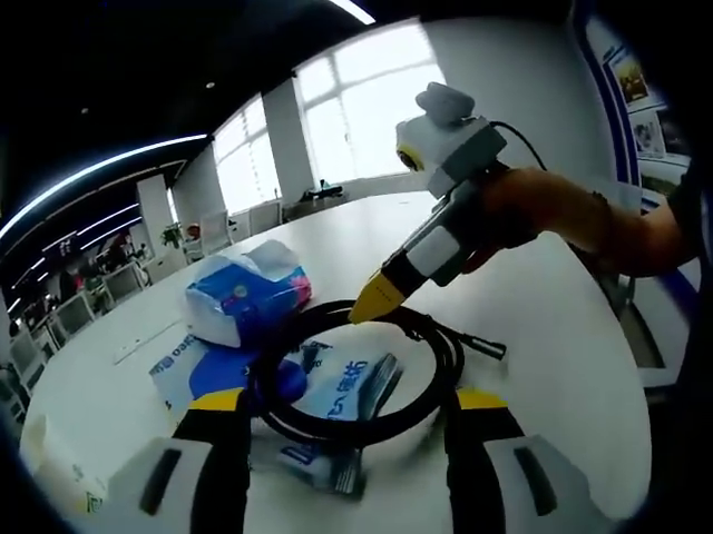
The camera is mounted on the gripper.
How far do you reckon the point at (x=299, y=408) is from the point at (x=188, y=373), in mm? Digits only.
Answer:
121
How far do you reckon the point at (x=221, y=361) is from the point at (x=393, y=363), in mm? Digits only.
Answer:
147
How far do you reckon the point at (x=421, y=340) is from the point at (x=540, y=392), in mm? Digits only.
Answer:
108
Tell me by how much the point at (x=188, y=373) is farther from the camera than the point at (x=299, y=408). Give it in mm. Digits only.
Answer:
34
Out of the point at (x=540, y=392) and the point at (x=421, y=340), which is closer in?
Answer:
point at (x=540, y=392)
How much further from the camera does the point at (x=380, y=337) appear to be than the point at (x=393, y=363), in mm? Digits only.
Answer:
45
the depth at the point at (x=221, y=361), in mm? Digits only.
Answer:
176
